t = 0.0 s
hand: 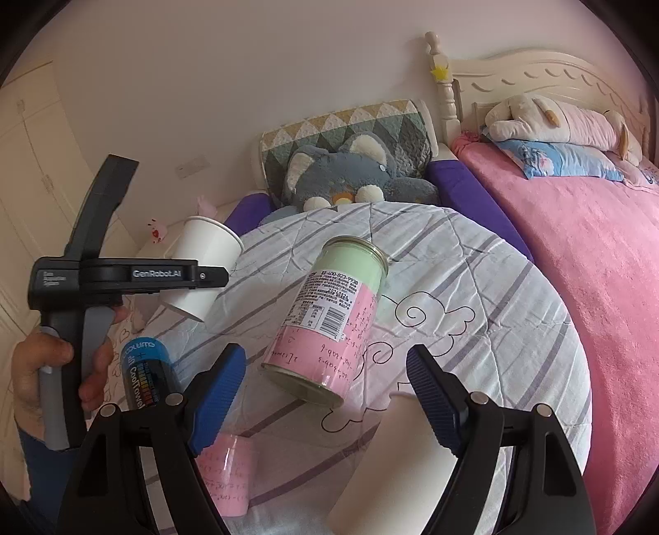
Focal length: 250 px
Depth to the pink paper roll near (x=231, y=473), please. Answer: 5.0 inches
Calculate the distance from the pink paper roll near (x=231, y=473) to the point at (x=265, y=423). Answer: 2.5 inches
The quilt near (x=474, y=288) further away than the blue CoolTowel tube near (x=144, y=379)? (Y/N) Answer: Y
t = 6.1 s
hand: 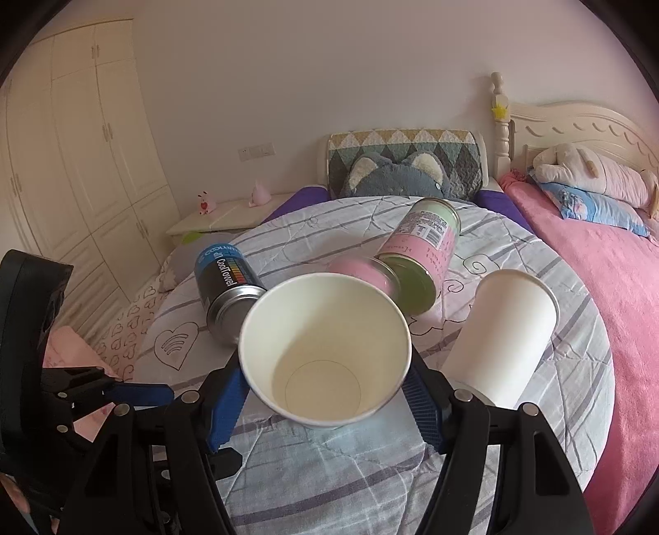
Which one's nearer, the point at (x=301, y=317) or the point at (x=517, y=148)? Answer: the point at (x=301, y=317)
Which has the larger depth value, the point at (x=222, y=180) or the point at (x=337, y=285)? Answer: the point at (x=222, y=180)
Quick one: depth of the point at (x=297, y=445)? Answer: 5.6 inches
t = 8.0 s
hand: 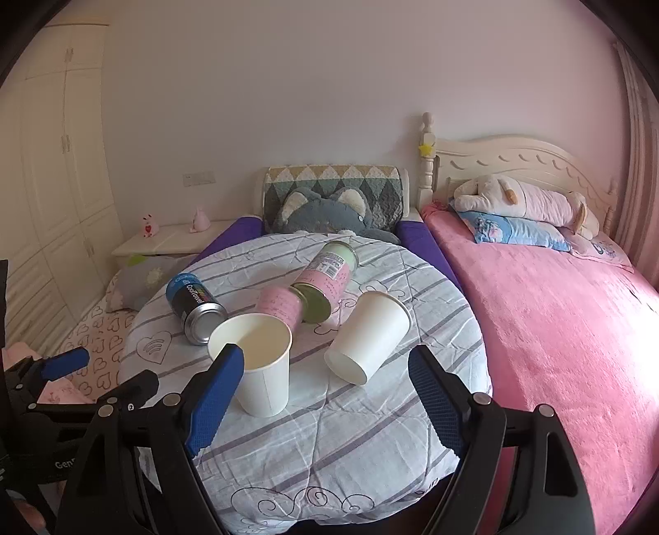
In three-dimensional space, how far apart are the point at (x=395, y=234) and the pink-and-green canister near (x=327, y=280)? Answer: 32.0 inches
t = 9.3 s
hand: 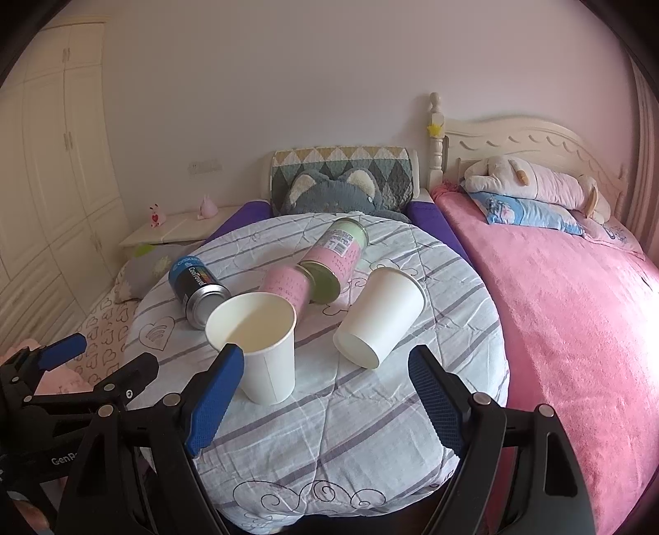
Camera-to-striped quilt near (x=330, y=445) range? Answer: 7.1 inches
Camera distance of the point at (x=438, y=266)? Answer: 15.0 inches
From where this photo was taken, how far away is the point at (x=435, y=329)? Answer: 10.9 inches
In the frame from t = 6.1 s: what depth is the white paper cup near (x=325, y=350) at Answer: 5.5 inches
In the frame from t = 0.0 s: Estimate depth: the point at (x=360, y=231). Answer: 13.3 inches
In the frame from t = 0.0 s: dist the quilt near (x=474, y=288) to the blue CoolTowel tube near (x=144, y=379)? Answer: 12.9 inches
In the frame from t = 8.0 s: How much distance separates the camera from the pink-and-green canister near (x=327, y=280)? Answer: 13.2 inches
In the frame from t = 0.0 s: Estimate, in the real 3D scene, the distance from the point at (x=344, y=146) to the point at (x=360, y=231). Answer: 24.1 inches
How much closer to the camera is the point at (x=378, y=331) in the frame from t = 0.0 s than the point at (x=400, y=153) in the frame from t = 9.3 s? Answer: 33.1 inches
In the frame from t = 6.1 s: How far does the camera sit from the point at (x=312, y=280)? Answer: 4.9 inches
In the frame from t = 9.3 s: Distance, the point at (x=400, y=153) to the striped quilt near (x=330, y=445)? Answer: 47.6 inches
